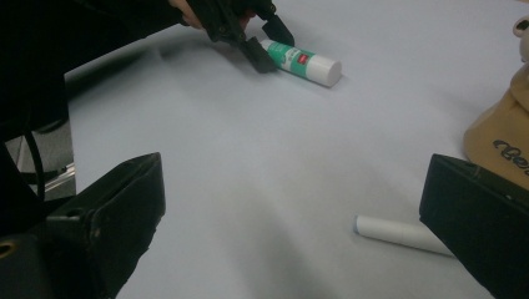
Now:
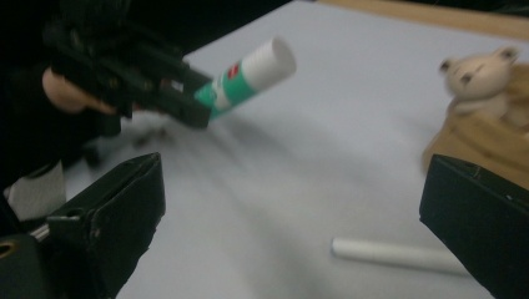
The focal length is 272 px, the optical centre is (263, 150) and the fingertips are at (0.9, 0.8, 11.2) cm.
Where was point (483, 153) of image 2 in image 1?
out of view
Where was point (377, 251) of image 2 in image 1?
[407, 233]
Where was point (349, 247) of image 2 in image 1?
[374, 227]
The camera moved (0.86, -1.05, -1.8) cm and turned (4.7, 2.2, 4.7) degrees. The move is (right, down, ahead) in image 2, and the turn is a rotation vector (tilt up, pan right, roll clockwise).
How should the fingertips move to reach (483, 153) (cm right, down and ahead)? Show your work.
Same point in image 1: out of view, so can't triangulate
Depth: about 15.3 cm
Right of the camera = (x - centre x) * depth / focal length = (483 - 263) * 15.3 / 272 = 12.4 cm
Down from the camera = (y - centre y) * depth / focal length = (153 - 150) * 15.3 / 272 = 0.2 cm
Offset = (right, down, depth) - fingertips = (12.4, 0.2, 15.3) - (0.9, 0.8, 11.2) = (11.5, -0.6, 4.1) cm
Between the fingers? no
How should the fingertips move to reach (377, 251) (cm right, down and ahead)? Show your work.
Same point in image 1: (407, 233)
Lens distortion: small
With the camera's turn undone = (407, 233) rotated by (-4.7, -2.2, -4.7) degrees = (405, 244)
Shift in x = 405 - 377 = 28 px
Pixels from centre = 405 - 263 = 142 px
Depth = (focal length * move right - pixels from centre * move ahead) / shift = (272 * 0.86 - 142 * (-1.8)) / 28 = (233.92 - (-255.6)) / 28 = 489.52 / 28 = 17.5 cm
Right of the camera = (x - centre x) * depth / focal length = (377 - 263) * 17.5 / 272 = 7.3 cm
Down from the camera = (y - centre y) * depth / focal length = (251 - 150) * 17.5 / 272 = 6.5 cm
Offset = (right, down, depth) - fingertips = (7.3, 6.5, 17.5) - (0.9, 0.8, 11.2) = (6.4, 5.7, 6.3) cm
Between the fingers? no
